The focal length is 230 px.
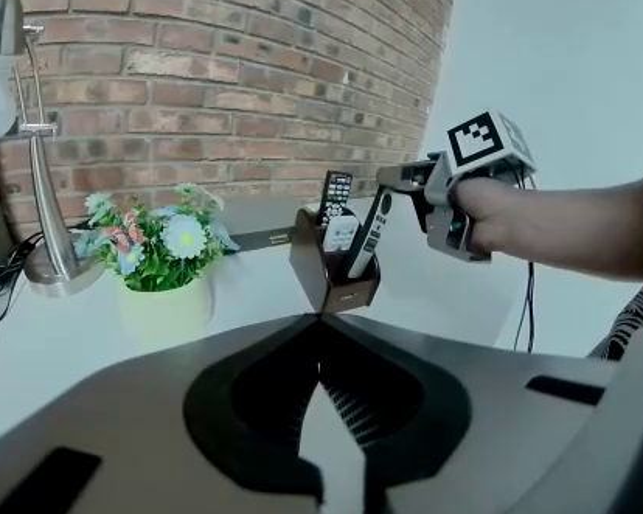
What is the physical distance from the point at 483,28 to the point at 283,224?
1.087 m

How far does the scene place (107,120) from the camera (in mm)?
301

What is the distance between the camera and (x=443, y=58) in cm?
71.2

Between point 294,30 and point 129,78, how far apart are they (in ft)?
1.268

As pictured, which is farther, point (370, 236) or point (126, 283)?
point (370, 236)

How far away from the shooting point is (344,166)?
2.431 feet

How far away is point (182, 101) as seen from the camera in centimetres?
36.6

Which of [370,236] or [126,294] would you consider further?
[370,236]

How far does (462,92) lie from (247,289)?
105.4 cm

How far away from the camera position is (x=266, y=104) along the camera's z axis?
0.473 metres

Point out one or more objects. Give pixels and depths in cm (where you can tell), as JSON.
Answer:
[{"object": "container", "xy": [333, 281]}, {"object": "black remote", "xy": [334, 196], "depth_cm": 39.9}]

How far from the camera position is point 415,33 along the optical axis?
1.858ft

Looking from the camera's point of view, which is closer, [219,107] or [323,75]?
[219,107]

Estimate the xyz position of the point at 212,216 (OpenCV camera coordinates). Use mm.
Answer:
(-149, -51, 298)

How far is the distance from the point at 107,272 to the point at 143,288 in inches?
7.22

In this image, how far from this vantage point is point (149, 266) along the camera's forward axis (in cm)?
22.3

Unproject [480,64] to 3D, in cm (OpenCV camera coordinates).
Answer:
(64.9, -71.7, 62.1)

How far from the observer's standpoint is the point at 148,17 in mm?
223
